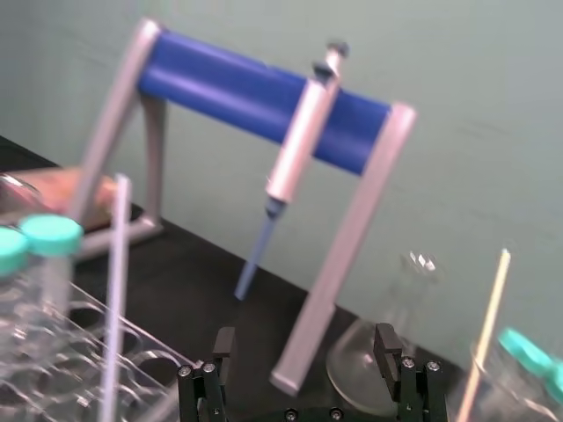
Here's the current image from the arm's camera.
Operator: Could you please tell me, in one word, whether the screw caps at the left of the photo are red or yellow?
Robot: Teal
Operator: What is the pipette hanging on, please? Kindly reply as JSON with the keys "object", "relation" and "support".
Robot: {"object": "pipette", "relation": "on", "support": "stand"}
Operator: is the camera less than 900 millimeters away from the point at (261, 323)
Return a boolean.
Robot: True
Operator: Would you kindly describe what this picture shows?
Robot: A robot gripper faces a black lab bench holding a pipette on a stand with a blue crossbar, a clear rack with capped tubes, a glass flask and some thin sticks, against a pale grey-green wall.
